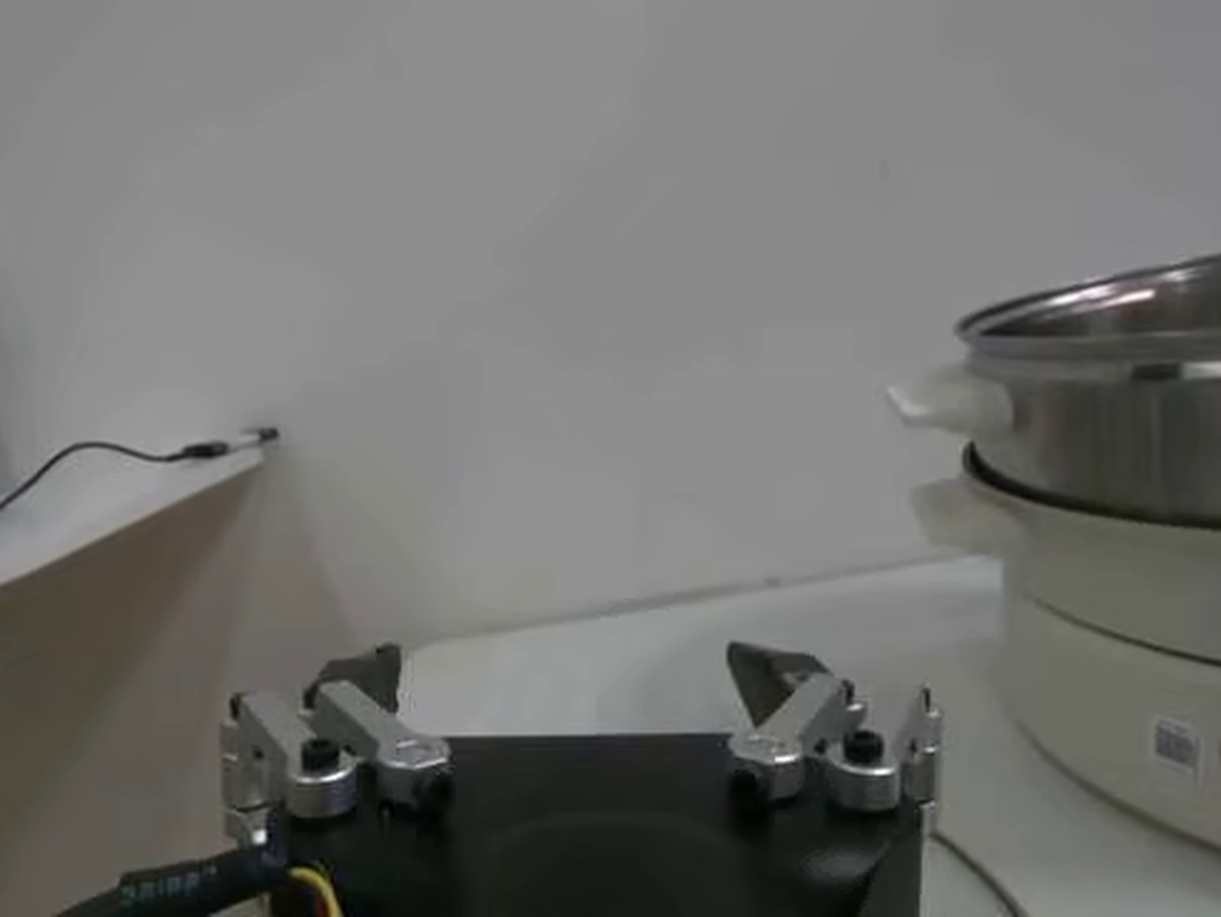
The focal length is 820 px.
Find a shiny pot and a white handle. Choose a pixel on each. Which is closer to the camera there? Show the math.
Shiny pot: at (1127, 397), depth ≈ 30.9 cm
White handle: at (950, 399), depth ≈ 38.8 cm
Compare the depths: 30.9 < 38.8
Answer: shiny pot
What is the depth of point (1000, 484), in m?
0.389
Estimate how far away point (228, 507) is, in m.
0.763
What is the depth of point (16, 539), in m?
0.484
